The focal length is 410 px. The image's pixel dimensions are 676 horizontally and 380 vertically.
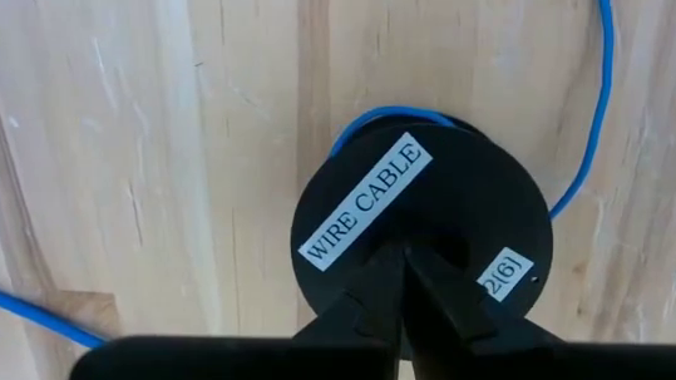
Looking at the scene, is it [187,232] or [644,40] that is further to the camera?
[187,232]

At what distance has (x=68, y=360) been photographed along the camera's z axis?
174mm

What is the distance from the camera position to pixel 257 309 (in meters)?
0.155

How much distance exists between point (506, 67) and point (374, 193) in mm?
59

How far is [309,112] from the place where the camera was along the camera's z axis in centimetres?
13.2

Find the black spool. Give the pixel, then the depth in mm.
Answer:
(424, 222), 105 mm

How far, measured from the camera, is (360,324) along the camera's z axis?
0.063m

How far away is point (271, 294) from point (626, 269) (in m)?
0.126

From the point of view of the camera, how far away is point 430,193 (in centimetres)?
10.4

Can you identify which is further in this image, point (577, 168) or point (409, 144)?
point (577, 168)

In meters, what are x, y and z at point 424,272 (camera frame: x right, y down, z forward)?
(0.018, 0.017, 0.082)

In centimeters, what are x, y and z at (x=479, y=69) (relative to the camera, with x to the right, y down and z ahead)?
(4.3, -3.7, 12.3)

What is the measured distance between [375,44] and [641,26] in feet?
0.255

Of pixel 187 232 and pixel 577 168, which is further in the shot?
pixel 187 232

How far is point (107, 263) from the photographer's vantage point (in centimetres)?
15.7

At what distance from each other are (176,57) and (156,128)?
0.025 meters

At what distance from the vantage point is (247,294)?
0.504 feet

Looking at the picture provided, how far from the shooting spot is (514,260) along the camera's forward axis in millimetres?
105
